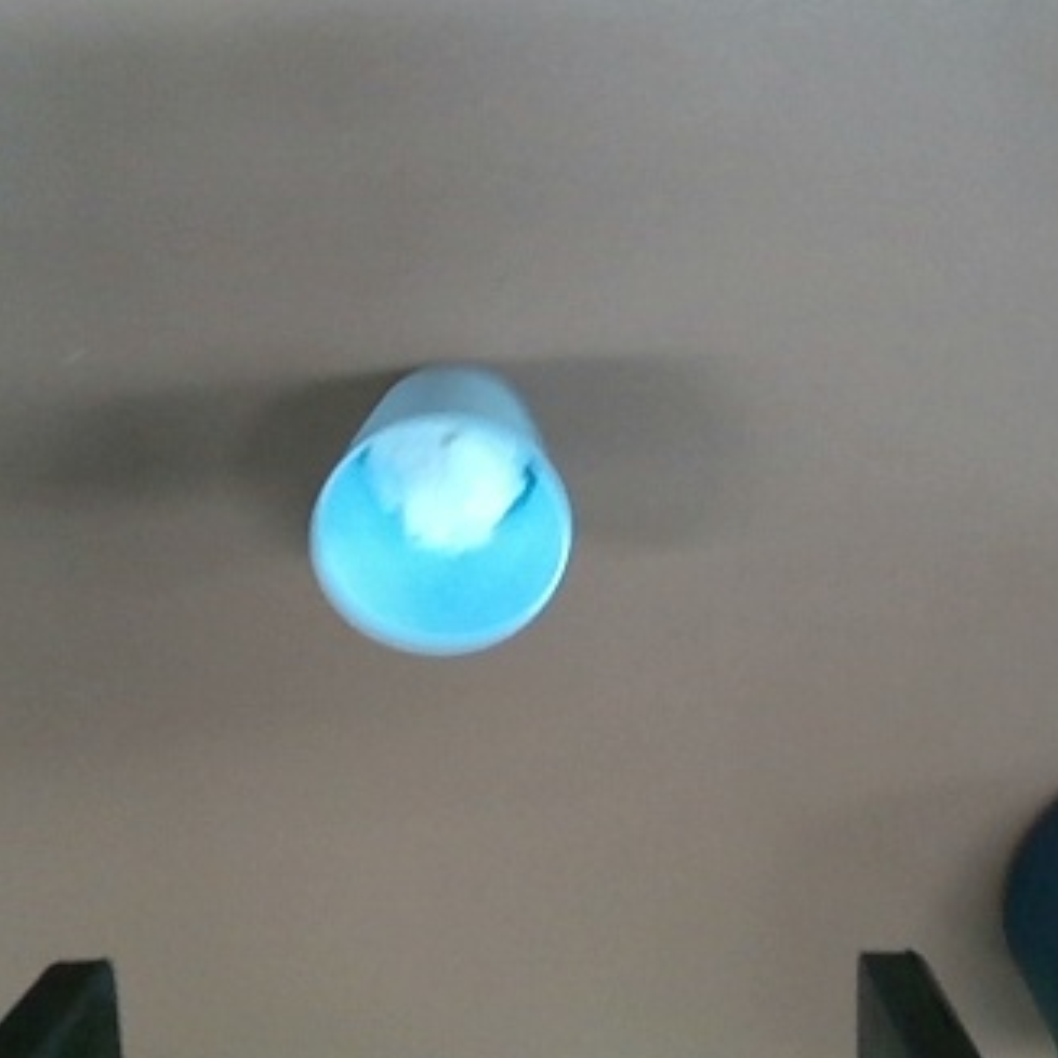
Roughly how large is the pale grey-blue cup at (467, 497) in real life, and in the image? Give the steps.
Actual span: about 8.8 cm
Edges: (370, 634), (527, 414)
Apparent span = sqrt((527 - 370)^2 + (634 - 414)^2) = 270 px
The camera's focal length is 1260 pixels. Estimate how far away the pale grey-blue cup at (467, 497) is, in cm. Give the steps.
Distance from the camera = focal length * actual span / apparent span = 1260 * 8.8 / 270 = 41.1 cm
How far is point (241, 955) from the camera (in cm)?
55.4
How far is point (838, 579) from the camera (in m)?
0.488
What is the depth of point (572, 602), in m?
0.486
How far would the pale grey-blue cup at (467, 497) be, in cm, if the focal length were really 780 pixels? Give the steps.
Distance from the camera = focal length * actual span / apparent span = 780 * 8.8 / 270 = 25.4 cm
